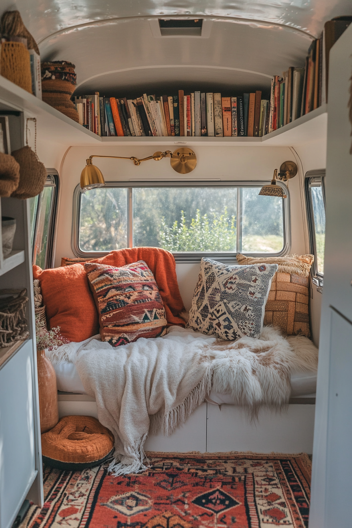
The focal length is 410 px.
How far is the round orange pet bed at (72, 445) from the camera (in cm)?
212.3
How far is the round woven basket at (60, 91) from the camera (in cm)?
221.7
